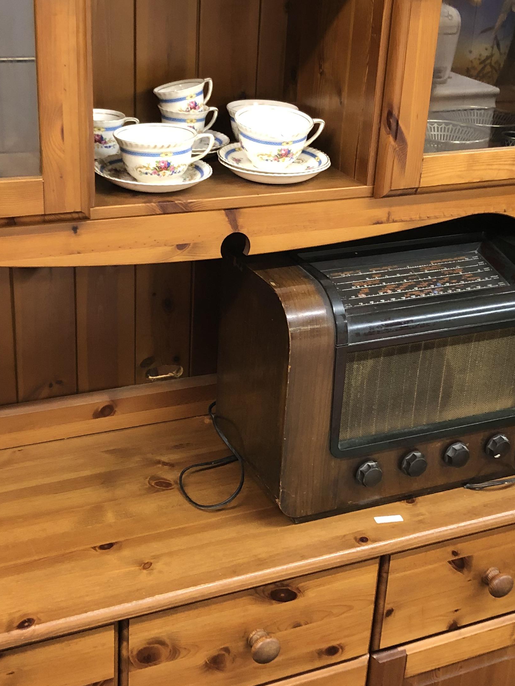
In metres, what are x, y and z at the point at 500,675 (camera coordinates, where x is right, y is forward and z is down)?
(0.38, 1.56, 0.52)

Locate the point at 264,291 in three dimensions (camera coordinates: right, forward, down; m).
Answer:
(0.01, 1.30, -0.07)

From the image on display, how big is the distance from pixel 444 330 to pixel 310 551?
1.13ft

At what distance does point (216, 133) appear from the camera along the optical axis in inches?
53.8

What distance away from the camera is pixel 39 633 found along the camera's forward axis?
44.7 inches

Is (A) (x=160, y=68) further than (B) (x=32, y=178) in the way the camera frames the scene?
Yes

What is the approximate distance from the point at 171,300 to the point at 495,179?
1.74ft

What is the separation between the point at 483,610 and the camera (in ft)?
4.92

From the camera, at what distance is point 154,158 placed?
3.95 feet

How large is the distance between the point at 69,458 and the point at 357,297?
501 mm

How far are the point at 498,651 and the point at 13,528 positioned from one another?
77 cm

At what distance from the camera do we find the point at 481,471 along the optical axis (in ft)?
4.84

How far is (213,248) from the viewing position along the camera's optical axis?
126cm

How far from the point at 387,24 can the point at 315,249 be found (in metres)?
0.32

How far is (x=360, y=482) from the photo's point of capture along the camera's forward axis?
53.5 inches

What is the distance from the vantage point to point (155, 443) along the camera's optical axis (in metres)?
1.53

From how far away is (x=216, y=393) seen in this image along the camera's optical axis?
5.20ft

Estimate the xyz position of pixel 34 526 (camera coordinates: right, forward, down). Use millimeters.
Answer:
(-292, 1304, 240)

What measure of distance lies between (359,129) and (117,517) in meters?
0.61
